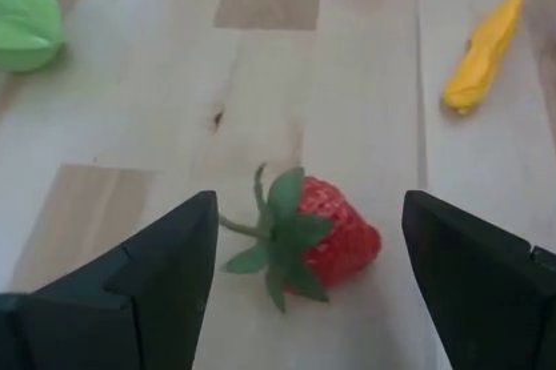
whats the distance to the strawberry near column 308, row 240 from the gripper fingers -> ~8 mm.
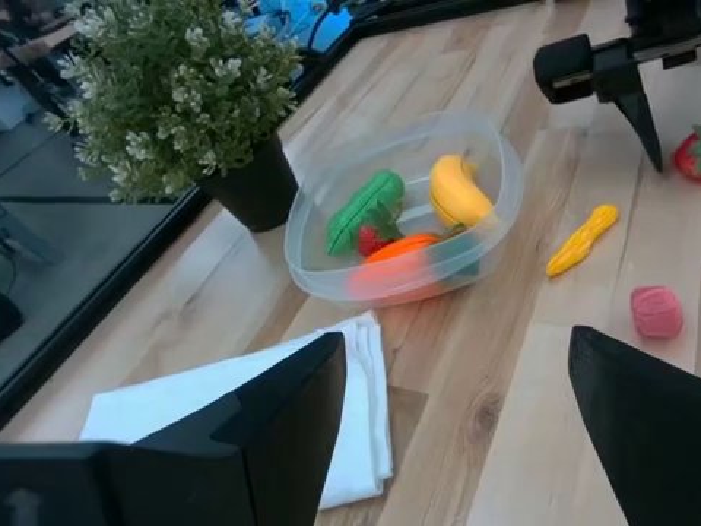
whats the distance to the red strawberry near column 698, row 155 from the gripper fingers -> ~287 mm.
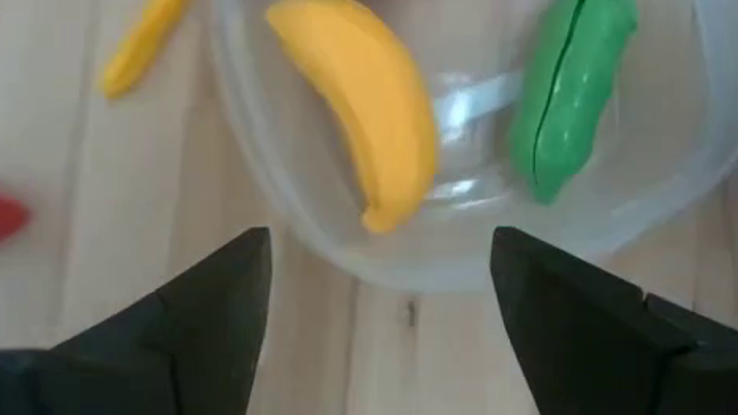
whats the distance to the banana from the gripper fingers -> ~78 mm.
